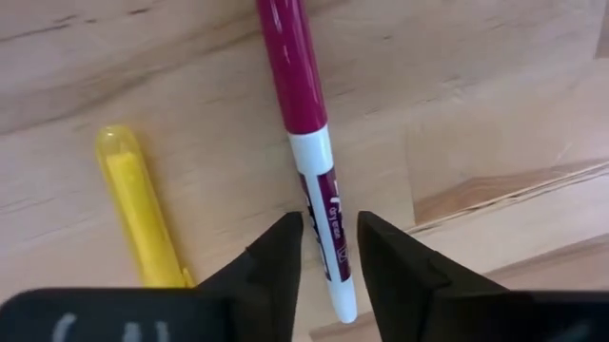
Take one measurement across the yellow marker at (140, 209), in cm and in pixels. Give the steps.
Real size ≈ 1.3 cm
Opposite edges: (119, 218), (159, 202)
Size in the image = √((159 - 119)² + (218 - 202)²) = 43 px
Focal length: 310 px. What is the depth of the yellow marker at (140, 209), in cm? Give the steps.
Depth = focal length × real size / size in the image = 310 × 1.3 / 43 = 9.4 cm
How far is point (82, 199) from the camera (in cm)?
9.7
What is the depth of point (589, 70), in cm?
9.8
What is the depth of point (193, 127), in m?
0.092
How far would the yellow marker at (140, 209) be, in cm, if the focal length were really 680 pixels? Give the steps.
Depth = focal length × real size / size in the image = 680 × 1.3 / 43 = 20.6 cm
